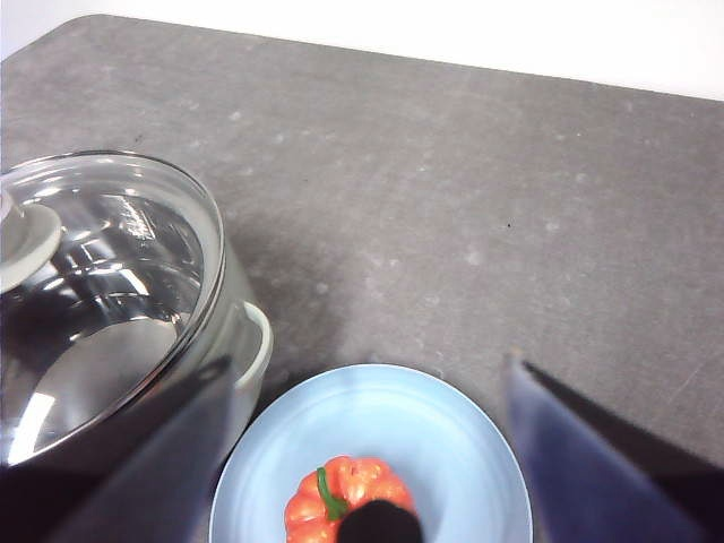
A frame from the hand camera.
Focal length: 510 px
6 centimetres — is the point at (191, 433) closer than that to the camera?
no
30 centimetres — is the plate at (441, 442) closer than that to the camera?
no
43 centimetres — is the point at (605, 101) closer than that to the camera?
no
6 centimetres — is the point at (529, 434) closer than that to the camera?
no
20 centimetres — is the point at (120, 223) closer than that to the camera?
no
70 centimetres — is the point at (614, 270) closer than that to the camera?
yes
